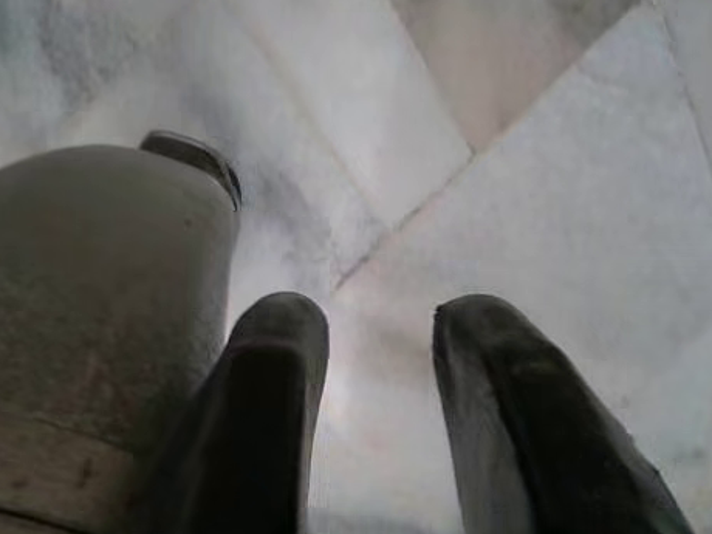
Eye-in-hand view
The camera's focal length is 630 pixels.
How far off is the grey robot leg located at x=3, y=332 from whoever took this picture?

9.2cm.

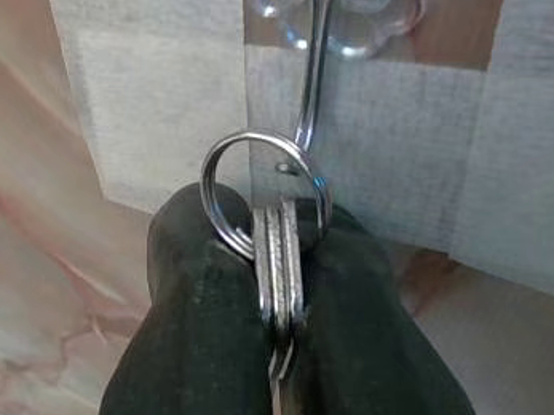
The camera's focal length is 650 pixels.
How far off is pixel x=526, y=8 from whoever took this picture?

7.3cm.

